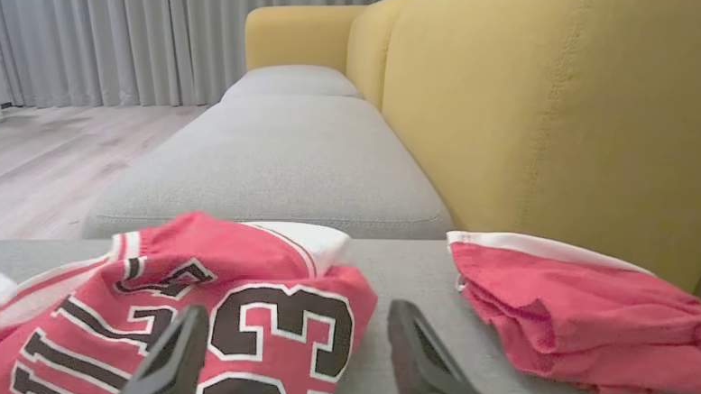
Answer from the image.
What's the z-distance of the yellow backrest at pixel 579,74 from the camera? 0.563 metres
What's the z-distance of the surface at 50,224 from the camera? 1.345 metres
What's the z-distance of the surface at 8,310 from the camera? 0.211 metres
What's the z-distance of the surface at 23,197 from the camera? 1.565 metres
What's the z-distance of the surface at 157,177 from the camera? 0.688 metres
